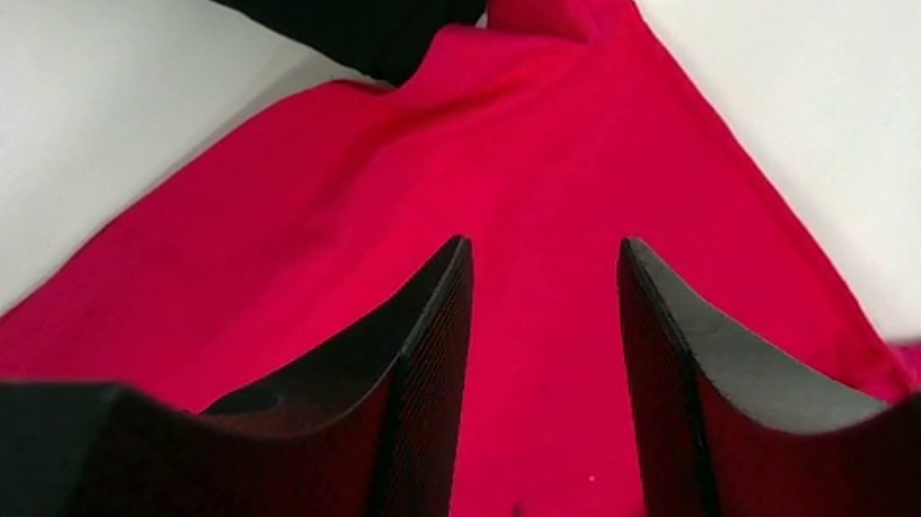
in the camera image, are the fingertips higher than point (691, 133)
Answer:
No.
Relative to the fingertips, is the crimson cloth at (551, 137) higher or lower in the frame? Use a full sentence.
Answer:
The crimson cloth at (551, 137) is higher in the frame.
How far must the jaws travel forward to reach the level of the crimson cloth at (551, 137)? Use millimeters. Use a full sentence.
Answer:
Ignoring sideways offset, the crimson cloth at (551, 137) is ahead of the fingertips along the approach axis by 220 mm.
